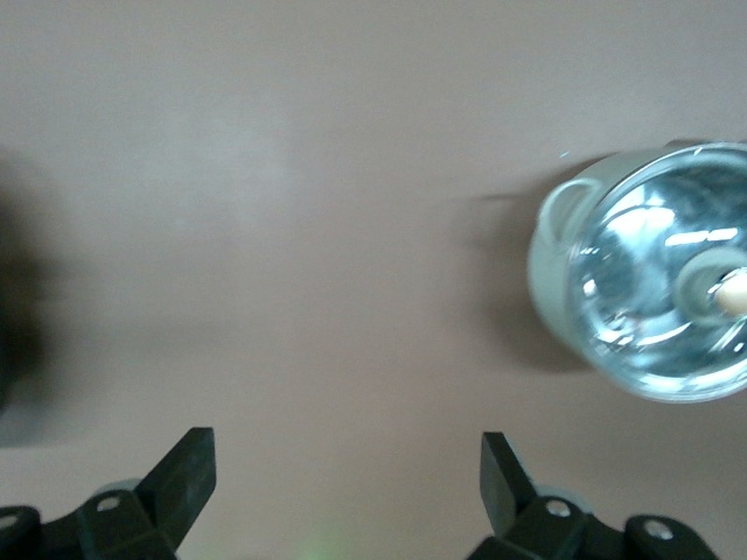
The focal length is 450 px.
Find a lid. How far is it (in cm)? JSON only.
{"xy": [657, 271], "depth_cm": 49.4}
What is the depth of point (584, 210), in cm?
41.1
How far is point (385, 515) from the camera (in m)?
0.635
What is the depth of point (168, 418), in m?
0.620
